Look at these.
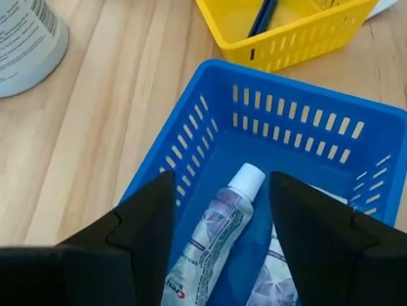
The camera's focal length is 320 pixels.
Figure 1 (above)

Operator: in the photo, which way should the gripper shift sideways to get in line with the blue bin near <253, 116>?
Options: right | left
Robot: right
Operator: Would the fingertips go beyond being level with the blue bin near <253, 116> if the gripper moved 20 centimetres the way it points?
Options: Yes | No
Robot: Yes
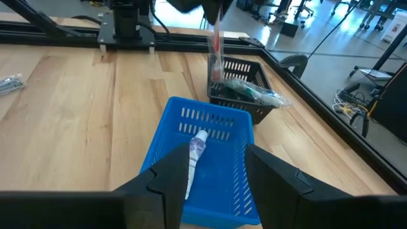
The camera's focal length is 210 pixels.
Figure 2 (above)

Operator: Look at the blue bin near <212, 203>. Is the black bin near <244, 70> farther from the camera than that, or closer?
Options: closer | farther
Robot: farther
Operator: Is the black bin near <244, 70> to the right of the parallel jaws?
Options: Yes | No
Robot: Yes
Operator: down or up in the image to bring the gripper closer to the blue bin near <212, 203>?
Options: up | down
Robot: down
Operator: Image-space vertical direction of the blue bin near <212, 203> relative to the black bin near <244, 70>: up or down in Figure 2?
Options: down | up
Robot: down
